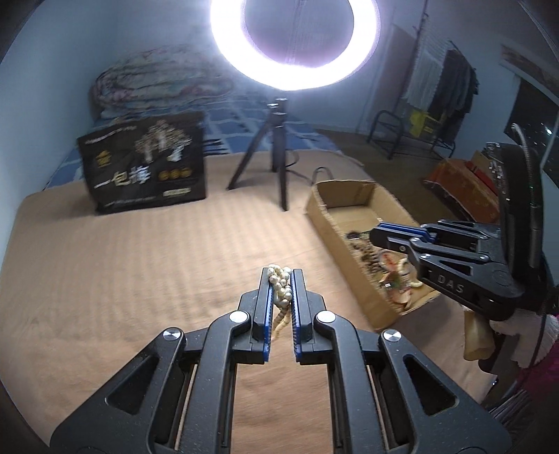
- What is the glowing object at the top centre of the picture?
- A ring light
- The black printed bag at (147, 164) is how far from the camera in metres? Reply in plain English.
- Estimated at 0.31 metres.
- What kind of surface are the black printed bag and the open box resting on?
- A light wooden tabletop
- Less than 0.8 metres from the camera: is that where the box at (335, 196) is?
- Yes
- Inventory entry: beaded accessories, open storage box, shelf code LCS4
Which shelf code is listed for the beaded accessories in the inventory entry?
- The listed shelf code is LCS4.
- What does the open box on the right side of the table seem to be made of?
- It seems to be made of wood.
